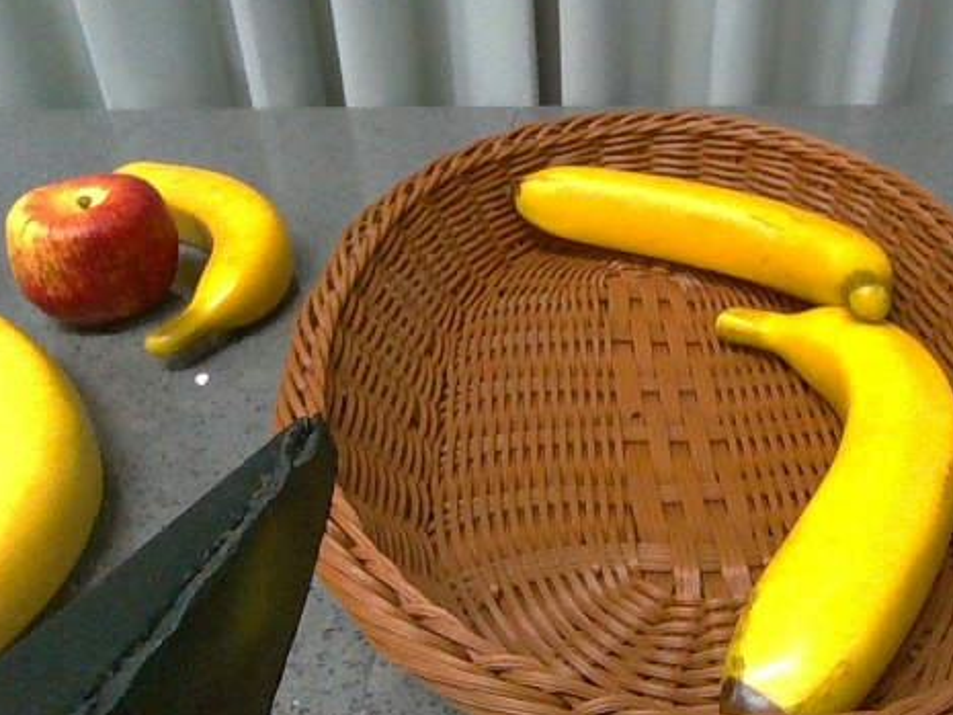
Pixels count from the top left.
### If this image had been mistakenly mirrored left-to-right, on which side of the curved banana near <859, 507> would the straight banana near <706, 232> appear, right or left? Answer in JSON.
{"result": "right"}

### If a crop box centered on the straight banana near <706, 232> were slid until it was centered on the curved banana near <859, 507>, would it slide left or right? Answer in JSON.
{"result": "right"}

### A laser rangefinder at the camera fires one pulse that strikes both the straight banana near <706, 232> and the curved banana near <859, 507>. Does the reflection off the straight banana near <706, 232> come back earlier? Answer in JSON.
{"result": "no"}

